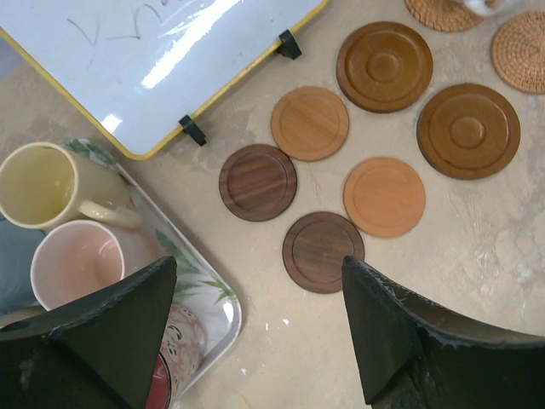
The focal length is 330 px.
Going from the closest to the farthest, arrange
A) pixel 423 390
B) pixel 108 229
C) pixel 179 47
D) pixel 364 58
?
pixel 423 390
pixel 108 229
pixel 179 47
pixel 364 58

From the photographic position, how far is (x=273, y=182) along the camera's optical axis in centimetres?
37.8

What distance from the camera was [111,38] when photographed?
0.326m

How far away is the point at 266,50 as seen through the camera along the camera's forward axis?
373mm

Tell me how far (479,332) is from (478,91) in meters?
0.391

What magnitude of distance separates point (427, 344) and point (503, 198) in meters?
0.373

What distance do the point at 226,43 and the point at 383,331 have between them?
1.155 ft

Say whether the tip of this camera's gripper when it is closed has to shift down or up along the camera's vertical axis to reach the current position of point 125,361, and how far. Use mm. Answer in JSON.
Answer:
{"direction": "down", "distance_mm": 21}

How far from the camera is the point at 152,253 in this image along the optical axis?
0.357 metres

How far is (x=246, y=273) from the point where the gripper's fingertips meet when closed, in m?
0.233

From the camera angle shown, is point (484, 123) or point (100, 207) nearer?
point (100, 207)

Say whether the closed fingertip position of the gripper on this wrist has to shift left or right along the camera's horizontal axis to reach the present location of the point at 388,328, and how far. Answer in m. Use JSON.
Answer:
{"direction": "right", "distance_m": 0.038}

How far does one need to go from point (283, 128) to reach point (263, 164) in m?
0.049

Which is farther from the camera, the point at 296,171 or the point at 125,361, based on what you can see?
the point at 296,171

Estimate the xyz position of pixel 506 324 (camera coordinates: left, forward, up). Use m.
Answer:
(-0.245, 0.350, -0.125)

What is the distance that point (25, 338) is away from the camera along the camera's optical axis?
61 mm

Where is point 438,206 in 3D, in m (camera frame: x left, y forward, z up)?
(-0.180, 0.368, 0.001)

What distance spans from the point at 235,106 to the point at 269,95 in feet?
0.142

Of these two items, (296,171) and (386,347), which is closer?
(386,347)

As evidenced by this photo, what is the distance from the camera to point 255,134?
39.2 centimetres

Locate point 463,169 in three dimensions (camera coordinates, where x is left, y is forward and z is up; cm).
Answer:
(-20.6, 36.2, 4.1)

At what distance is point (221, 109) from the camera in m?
0.399

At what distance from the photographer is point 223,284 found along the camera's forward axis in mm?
360

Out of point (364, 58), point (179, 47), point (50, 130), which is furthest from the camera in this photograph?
point (50, 130)

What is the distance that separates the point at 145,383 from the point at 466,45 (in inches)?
18.05

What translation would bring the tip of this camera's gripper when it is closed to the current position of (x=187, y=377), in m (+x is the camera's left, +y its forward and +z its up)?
(0.072, 0.146, -0.127)

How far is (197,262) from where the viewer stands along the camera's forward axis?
14.78 inches
